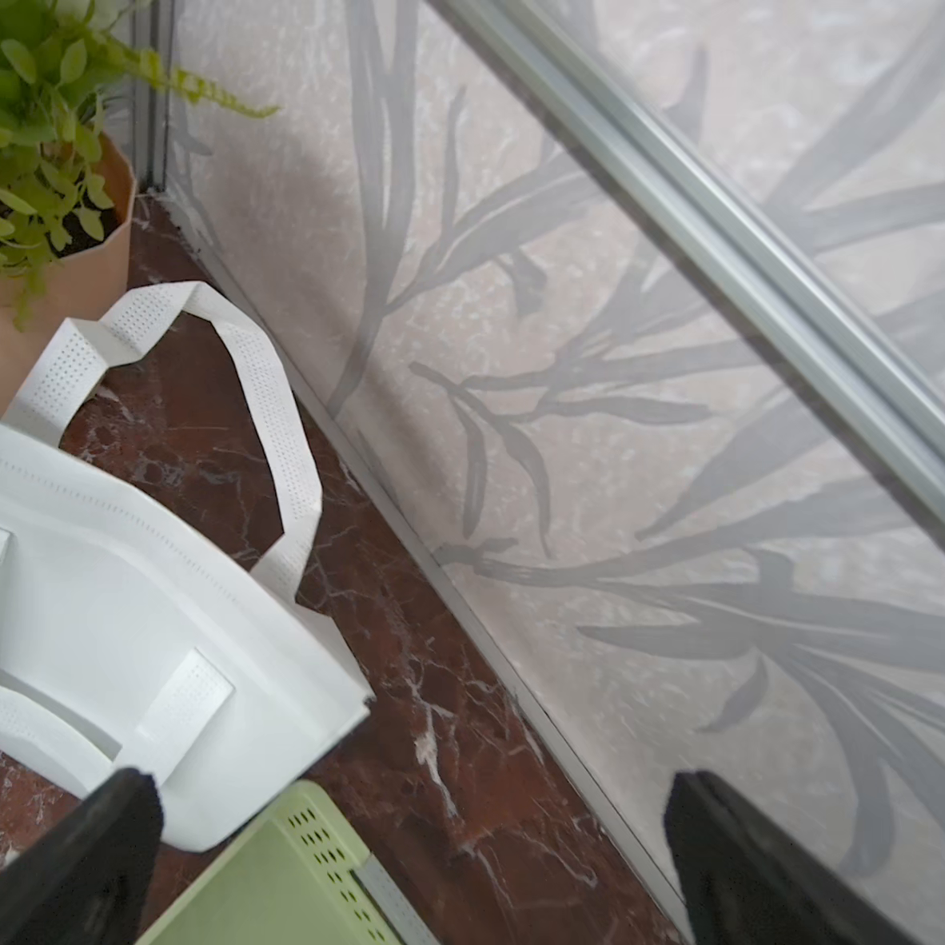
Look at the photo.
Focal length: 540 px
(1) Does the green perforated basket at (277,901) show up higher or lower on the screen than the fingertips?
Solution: lower
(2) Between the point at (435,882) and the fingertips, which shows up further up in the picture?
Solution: the fingertips
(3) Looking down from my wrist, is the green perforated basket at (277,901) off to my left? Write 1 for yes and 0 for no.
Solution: 1
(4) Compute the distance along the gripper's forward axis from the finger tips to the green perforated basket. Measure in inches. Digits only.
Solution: 6.0
